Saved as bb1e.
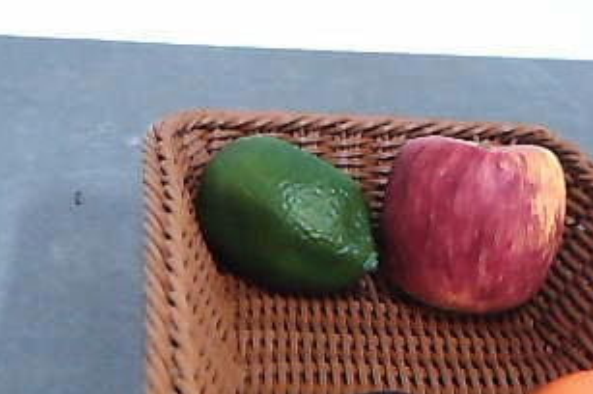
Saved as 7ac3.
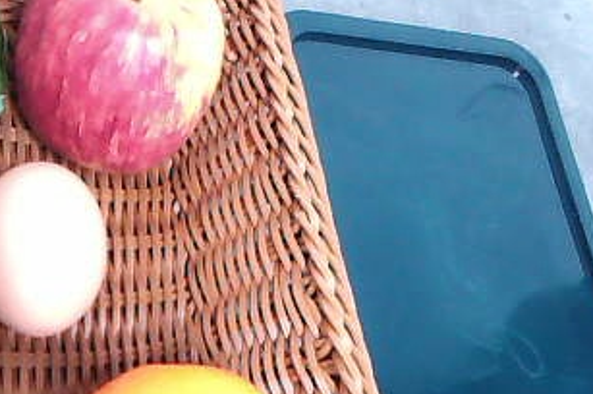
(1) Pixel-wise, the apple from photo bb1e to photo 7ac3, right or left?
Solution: left
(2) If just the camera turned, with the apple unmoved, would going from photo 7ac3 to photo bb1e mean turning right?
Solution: no
